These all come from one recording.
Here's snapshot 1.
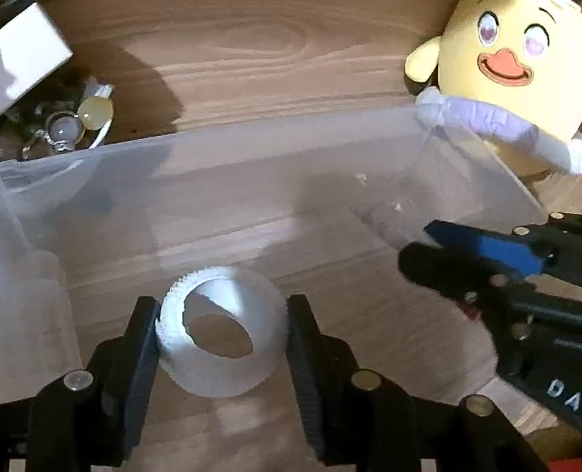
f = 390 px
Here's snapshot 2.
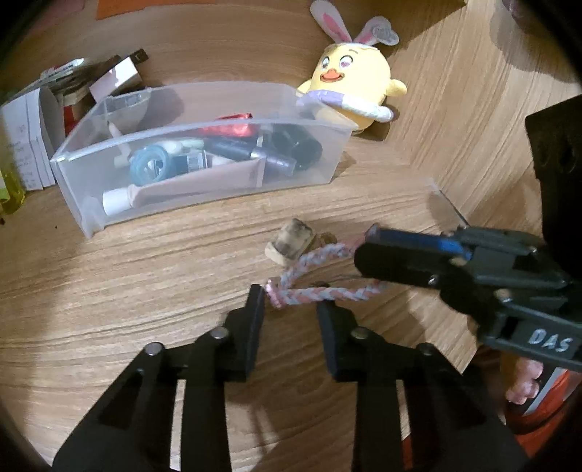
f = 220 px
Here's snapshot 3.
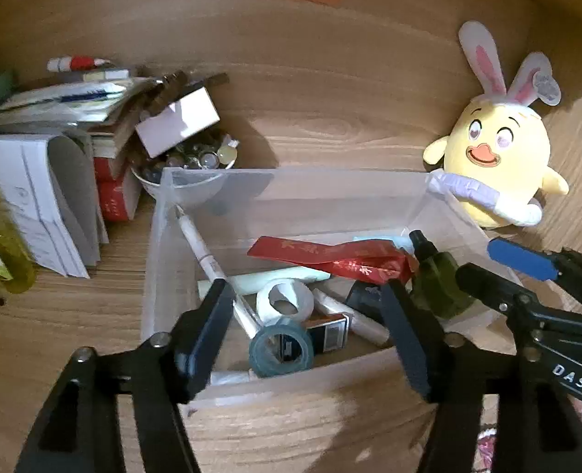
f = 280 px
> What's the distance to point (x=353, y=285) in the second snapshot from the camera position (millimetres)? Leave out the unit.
157
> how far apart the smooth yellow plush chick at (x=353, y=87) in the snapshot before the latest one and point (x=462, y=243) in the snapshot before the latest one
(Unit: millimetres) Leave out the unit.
300
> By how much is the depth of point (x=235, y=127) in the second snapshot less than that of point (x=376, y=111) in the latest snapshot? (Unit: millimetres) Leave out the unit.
186
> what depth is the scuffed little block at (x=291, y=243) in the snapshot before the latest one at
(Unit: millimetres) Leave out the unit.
160
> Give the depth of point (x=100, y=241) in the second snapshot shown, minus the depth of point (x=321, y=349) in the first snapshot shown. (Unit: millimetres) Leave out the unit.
41
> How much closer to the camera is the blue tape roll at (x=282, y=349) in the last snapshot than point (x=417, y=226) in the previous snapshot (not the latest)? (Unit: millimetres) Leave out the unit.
54
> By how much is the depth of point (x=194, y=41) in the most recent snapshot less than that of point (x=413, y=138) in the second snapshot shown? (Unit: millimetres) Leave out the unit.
109
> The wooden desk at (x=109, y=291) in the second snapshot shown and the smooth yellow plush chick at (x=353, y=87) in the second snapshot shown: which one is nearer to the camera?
wooden desk
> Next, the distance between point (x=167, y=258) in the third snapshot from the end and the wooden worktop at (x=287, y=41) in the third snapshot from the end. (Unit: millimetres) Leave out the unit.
193
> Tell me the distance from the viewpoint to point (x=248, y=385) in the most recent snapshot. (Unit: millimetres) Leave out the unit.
109
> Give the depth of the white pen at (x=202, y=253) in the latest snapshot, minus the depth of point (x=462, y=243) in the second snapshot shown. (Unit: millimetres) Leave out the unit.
103
